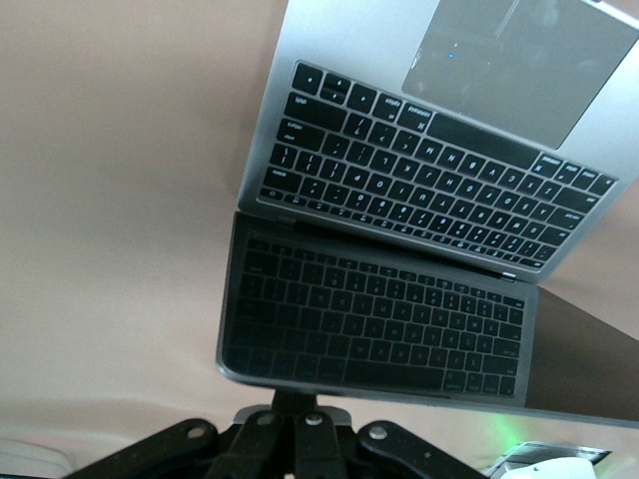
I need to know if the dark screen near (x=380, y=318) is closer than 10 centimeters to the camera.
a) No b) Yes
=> a
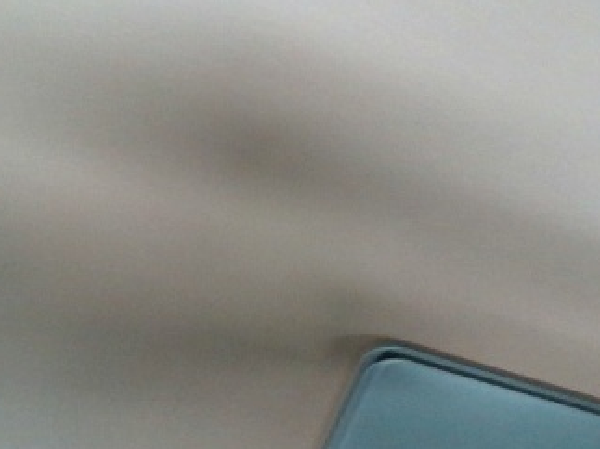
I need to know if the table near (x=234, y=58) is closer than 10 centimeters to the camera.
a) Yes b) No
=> b
